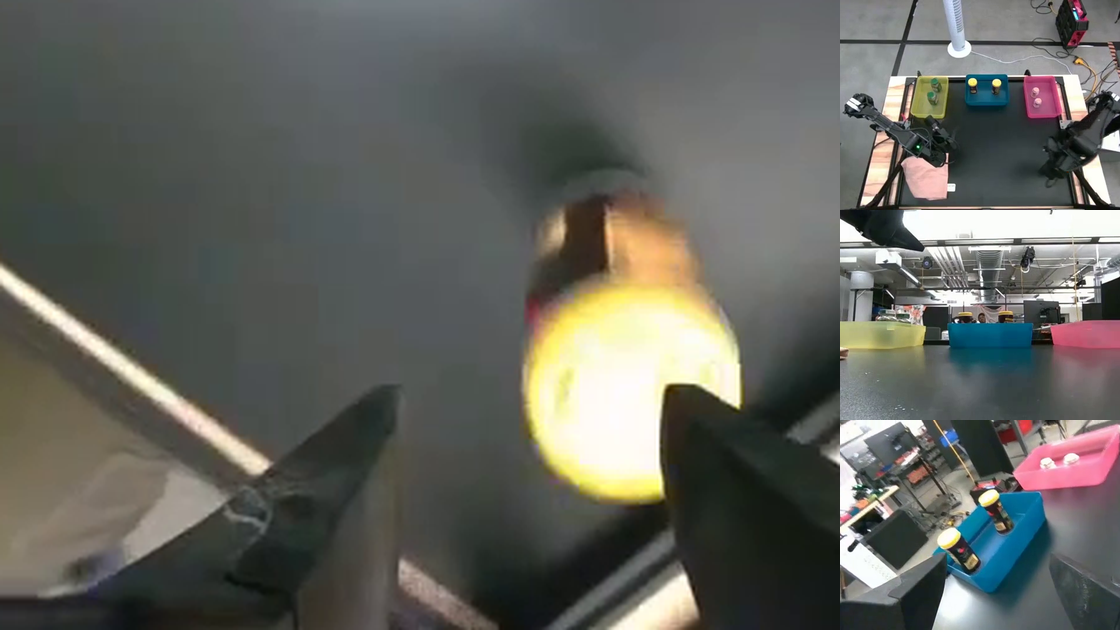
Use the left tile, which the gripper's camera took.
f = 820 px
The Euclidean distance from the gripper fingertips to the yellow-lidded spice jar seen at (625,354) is 7.5 centimetres.
